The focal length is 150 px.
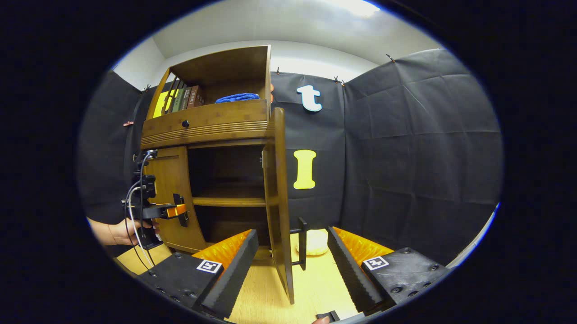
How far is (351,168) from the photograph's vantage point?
98.5cm

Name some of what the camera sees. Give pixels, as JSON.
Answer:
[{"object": "desk", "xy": [266, 296]}]

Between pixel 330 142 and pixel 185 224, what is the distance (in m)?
1.029

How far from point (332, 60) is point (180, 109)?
1330 mm

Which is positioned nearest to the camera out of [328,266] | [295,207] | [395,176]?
[328,266]

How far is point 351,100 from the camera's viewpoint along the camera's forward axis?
954mm

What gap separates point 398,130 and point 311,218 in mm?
882

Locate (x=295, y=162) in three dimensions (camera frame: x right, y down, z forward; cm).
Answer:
(4.3, -2.6, 96.5)

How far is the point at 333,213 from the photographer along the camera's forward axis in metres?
1.036

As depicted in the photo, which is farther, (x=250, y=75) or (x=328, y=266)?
(x=250, y=75)

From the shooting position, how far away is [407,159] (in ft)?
1.849

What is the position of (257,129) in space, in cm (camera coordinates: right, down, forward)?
(-9.3, -12.0, 40.2)

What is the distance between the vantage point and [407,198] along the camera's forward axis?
0.552 m

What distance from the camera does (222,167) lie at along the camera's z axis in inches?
29.13

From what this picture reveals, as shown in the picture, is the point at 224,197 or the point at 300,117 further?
the point at 300,117

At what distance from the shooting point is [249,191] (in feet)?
1.936

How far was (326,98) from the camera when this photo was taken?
39.89 inches

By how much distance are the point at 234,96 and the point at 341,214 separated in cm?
114.1
